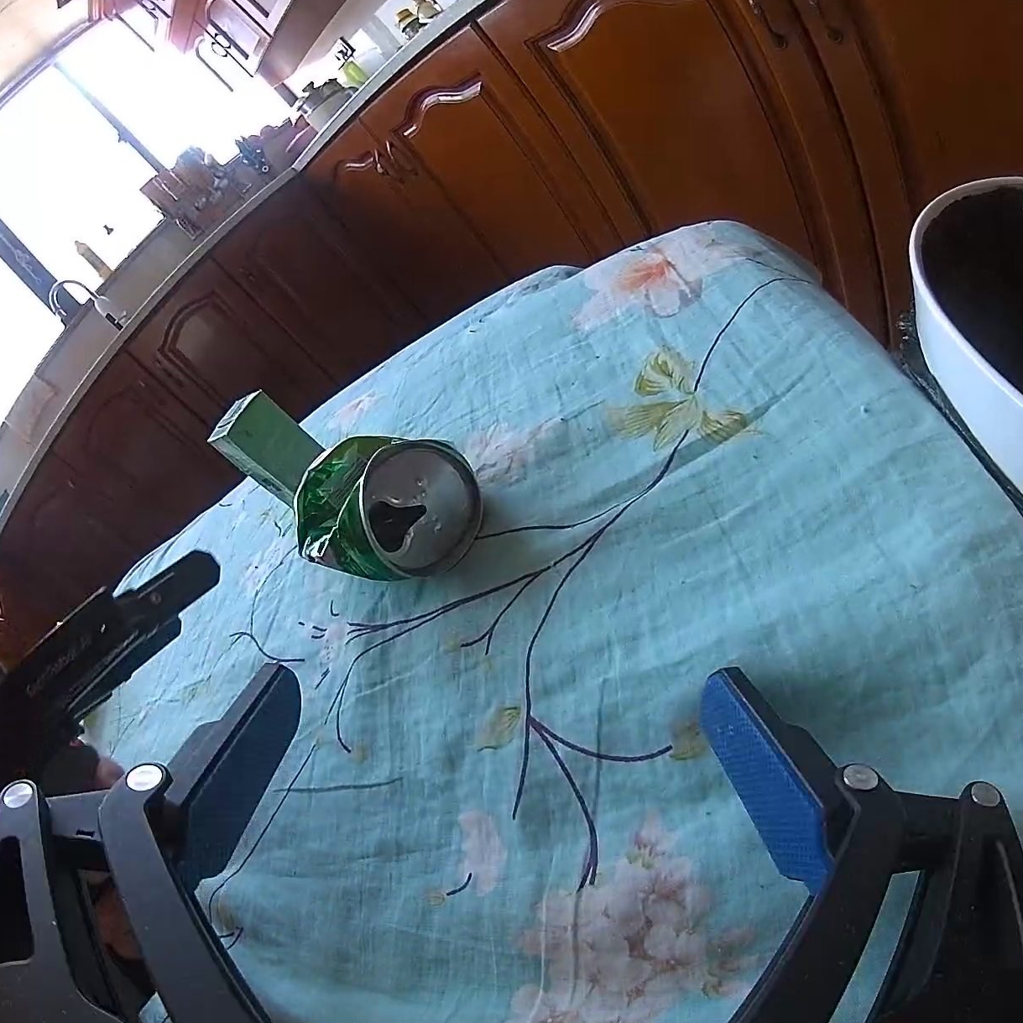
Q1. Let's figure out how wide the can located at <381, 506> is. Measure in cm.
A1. It's about 5.5 cm across.

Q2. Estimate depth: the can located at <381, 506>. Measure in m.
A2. It's 0.194 m away.

